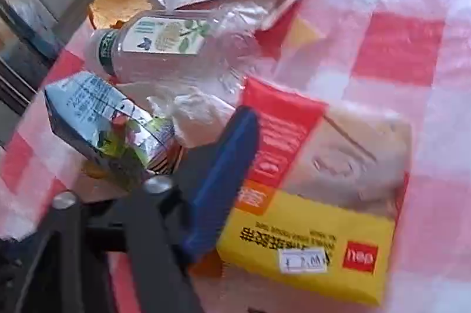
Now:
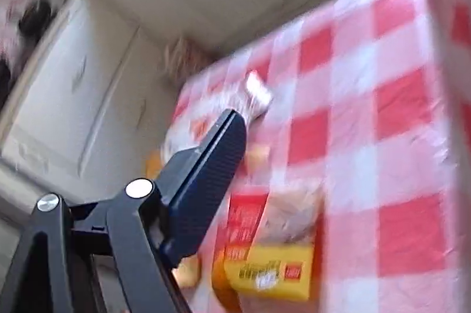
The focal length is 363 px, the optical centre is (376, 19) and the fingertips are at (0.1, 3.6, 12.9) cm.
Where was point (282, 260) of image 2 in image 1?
[341, 236]
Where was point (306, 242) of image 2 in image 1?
[385, 213]
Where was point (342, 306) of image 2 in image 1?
out of view
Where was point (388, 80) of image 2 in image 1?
out of view
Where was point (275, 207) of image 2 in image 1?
[335, 138]
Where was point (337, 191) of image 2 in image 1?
[442, 145]
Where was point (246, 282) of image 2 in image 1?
[255, 252]
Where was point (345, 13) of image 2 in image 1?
out of view
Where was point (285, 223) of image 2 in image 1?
[352, 170]
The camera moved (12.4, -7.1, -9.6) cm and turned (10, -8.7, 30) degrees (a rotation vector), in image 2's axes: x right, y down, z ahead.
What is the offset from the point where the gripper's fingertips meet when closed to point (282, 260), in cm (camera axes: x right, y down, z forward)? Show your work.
Match in image 1: (341, 236)
Lens distortion: too large to triangulate
Estimated depth ≈ 22.1 cm
Right of the camera ≈ -7.0 cm
Down from the camera ≈ 18.1 cm
From the fingertips = (right, down, depth) − fingertips = (-7.0, 18.1, 22.1) − (0.1, 3.6, 12.9) = (-7.1, 14.5, 9.2) cm
Between the fingers? no
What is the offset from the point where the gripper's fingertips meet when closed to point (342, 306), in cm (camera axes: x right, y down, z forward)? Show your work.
Match in image 1: out of view, so can't triangulate
Estimated depth ≈ 18.2 cm
Right of the camera ≈ -2.2 cm
Down from the camera ≈ 18.9 cm
From the fingertips = (right, down, depth) − fingertips = (-2.2, 18.9, 18.2) − (0.1, 3.6, 12.9) = (-2.3, 15.3, 5.3) cm
Between the fingers? no
